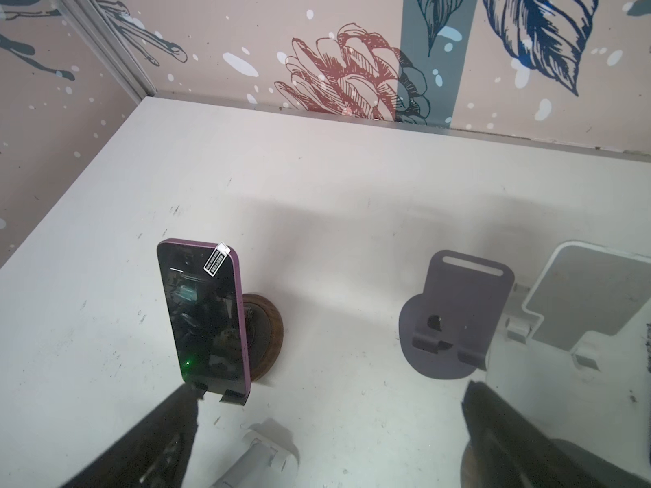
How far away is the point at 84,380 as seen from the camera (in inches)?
13.10

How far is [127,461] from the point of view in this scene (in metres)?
0.066

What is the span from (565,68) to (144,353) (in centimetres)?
60.0

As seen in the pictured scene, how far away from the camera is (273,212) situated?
1.291 feet

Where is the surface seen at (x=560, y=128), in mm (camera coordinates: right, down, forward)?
(328, -151, 371)

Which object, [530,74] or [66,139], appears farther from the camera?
[66,139]

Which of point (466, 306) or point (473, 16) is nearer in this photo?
point (466, 306)

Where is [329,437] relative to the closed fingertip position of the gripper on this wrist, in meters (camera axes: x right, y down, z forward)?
(0.001, 0.124, 0.170)

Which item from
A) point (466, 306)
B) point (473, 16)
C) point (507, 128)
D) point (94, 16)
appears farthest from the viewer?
point (94, 16)

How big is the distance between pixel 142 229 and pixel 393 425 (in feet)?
1.374

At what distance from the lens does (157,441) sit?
77 millimetres

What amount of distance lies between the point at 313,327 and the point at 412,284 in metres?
0.123

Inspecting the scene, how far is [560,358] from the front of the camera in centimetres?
25.6

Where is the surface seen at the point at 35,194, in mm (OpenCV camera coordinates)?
(-517, -82, 501)

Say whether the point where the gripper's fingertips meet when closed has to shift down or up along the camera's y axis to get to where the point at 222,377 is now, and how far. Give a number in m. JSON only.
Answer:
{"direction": "down", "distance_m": 0.067}

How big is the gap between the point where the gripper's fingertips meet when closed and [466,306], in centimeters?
16.2

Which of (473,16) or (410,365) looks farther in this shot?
(473,16)

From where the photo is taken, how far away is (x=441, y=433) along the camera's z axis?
25.2 cm

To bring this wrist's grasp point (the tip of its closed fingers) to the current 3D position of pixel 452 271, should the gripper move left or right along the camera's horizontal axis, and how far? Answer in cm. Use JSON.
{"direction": "right", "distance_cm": 9.6}

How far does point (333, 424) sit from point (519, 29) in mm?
456

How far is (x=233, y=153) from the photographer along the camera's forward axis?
45.9 cm

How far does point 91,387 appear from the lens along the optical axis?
32.8 cm

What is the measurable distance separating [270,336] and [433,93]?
1.273 ft

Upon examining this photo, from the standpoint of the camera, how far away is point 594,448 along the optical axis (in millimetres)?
228

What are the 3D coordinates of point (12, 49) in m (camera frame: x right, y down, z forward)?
(-0.486, -0.282, 0.435)

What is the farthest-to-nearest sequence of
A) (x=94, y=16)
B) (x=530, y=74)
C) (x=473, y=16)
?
(x=94, y=16)
(x=530, y=74)
(x=473, y=16)

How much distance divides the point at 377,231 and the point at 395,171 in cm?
9.6
